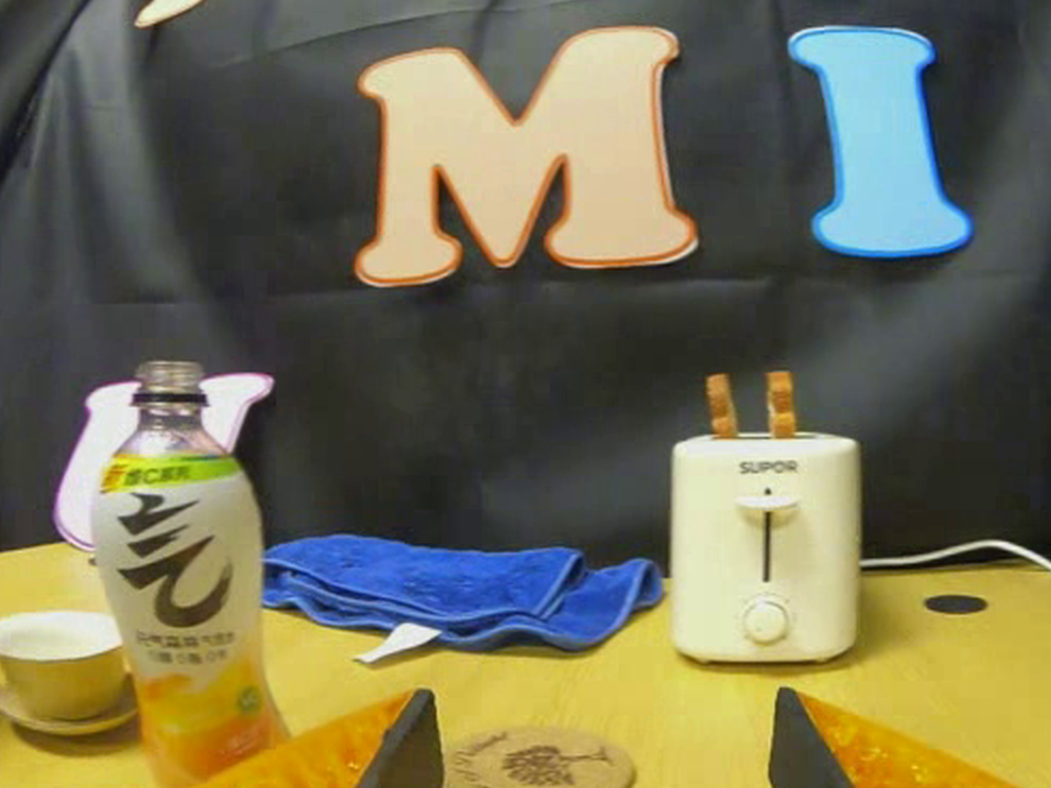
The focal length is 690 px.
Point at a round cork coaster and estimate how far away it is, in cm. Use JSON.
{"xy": [527, 771], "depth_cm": 30.1}
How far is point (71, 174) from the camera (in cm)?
80.8
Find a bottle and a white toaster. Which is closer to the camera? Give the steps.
Bottle: pixel (176, 504), depth ≈ 20.3 cm
White toaster: pixel (765, 499), depth ≈ 44.9 cm
Compare the depths: 20.3 < 44.9
Closer: bottle
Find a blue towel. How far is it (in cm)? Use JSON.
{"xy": [356, 579], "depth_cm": 59.4}
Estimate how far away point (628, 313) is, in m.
0.74
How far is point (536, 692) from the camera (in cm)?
42.0
